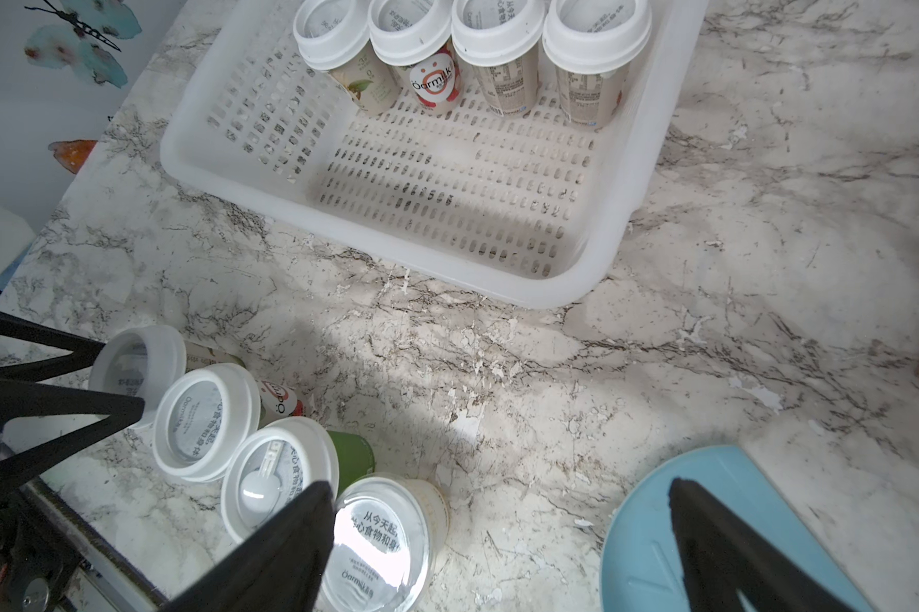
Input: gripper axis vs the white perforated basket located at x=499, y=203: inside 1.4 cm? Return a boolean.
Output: False
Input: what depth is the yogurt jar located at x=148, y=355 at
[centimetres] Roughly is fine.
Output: 25
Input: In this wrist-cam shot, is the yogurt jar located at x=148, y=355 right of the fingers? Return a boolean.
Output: False
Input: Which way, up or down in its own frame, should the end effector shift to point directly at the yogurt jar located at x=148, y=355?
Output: down
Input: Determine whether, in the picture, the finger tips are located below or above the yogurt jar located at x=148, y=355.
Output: Below
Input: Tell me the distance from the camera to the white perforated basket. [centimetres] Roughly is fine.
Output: 30
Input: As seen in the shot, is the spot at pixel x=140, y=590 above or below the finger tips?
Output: Below
